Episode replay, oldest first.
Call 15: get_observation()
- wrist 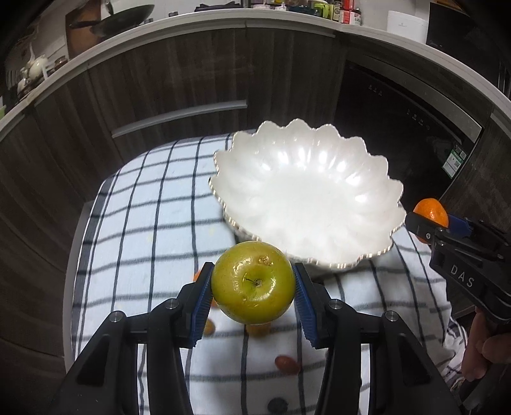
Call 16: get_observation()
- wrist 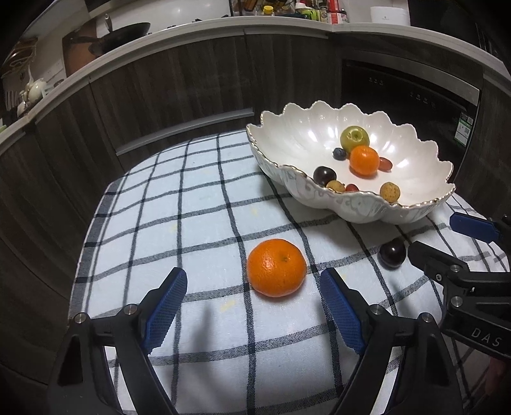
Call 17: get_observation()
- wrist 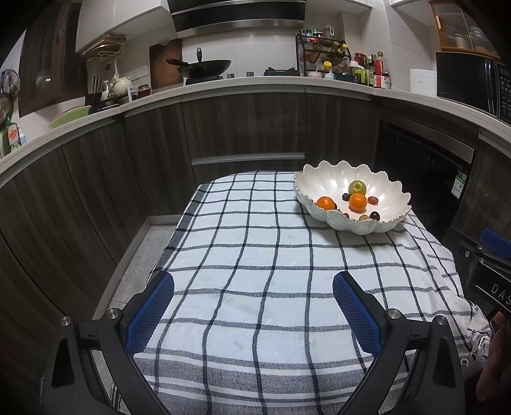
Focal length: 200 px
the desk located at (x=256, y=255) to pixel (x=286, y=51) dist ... 144.1 cm
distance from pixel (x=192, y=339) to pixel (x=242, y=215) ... 28.2 cm
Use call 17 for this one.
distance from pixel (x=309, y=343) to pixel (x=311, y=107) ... 92.5 cm
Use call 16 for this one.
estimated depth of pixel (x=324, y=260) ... 16.9 cm
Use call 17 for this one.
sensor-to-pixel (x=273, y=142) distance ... 90.9 cm
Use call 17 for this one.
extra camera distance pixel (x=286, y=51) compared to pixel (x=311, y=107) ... 21.8 cm
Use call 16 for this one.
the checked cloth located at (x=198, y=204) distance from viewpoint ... 23.8 cm
